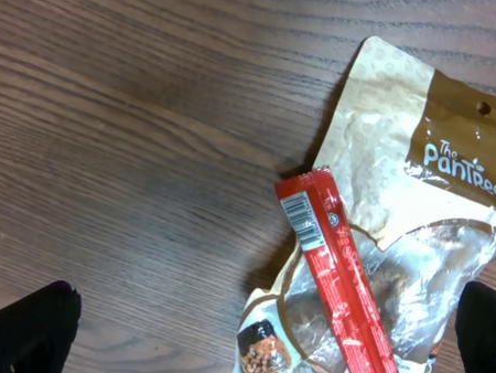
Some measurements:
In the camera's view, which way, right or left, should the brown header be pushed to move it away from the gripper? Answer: Right
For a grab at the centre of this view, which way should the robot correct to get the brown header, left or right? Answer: Right
